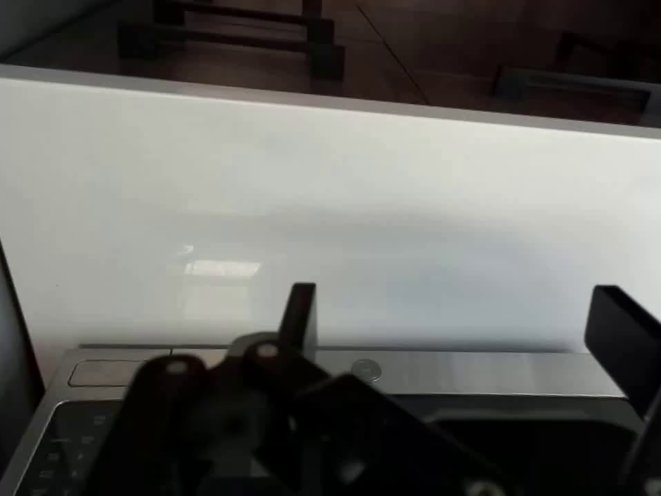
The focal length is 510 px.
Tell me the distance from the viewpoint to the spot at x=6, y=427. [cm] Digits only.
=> 52.3
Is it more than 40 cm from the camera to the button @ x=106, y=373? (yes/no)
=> Yes
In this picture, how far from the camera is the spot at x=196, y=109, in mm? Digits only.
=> 403
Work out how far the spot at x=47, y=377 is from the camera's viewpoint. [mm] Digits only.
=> 554
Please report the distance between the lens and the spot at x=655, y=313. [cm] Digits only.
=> 54.4
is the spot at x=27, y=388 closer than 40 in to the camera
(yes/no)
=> Yes
